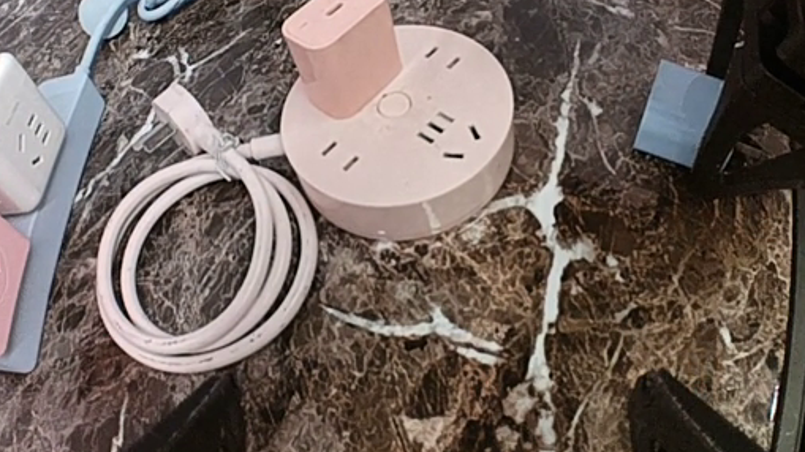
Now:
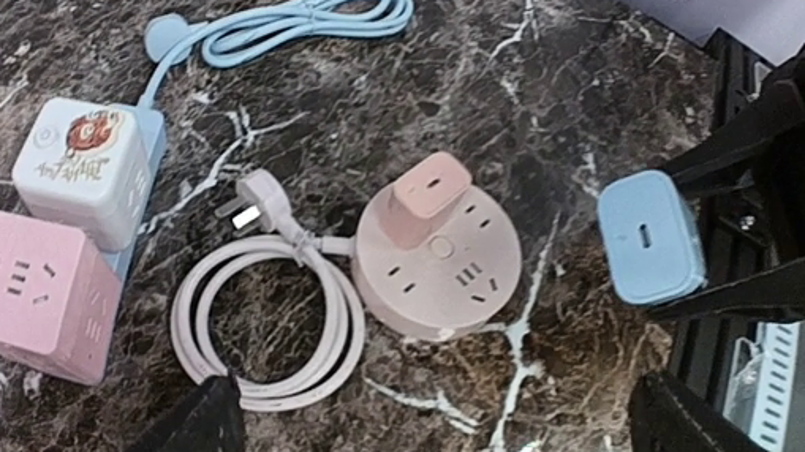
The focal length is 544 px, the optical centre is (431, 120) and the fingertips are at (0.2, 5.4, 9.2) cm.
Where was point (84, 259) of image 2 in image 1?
out of view
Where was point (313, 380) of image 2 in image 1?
[251, 320]
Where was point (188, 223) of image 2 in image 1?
[124, 175]
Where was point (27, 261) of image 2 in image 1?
out of view
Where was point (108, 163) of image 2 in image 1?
out of view
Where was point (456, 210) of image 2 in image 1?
[410, 56]
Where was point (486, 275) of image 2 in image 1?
[461, 123]
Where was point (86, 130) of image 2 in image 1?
out of view
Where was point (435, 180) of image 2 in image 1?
[337, 6]
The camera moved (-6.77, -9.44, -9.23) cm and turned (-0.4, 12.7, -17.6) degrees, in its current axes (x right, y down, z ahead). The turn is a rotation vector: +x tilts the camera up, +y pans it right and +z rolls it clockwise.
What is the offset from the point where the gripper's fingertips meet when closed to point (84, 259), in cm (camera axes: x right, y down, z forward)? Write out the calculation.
In image 1: out of view, so can't triangulate
Depth ≈ 19.8 cm
Right of the camera ≈ -15.1 cm
Down from the camera ≈ 6.1 cm
Offset = (right, down, depth) − fingertips = (-15.1, 6.1, 19.8) − (0.2, 5.4, 9.2) = (-15.3, 0.7, 10.6) cm
Between the fingers? no
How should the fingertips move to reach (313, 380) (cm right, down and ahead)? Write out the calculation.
In image 1: (251, 320)
Lens distortion: noticeable, but triangulation still works here
With the camera's turn undone = (251, 320) rotated by (0.4, -12.7, 17.6) degrees = (46, 248)
Shift in x = 46 − 313 = -267 px
Pixels from centre = 46 − 431 = -385 px
Depth = (focal length × move right − pixels from centre × move ahead) ÷ shift = (544 × (-6.77) − (-385) × (-9.23)) ÷ (-267) = (-3682.88 − 3553.55) ÷ (-267) = -7236.43 ÷ (-267) = 27.1 cm
Right of the camera ≈ -6.5 cm
Down from the camera ≈ 14.3 cm
Offset = (right, down, depth) − fingertips = (-6.5, 14.3, 27.1) − (0.2, 5.4, 9.2) = (-6.7, 8.9, 17.9) cm
Between the fingers? no
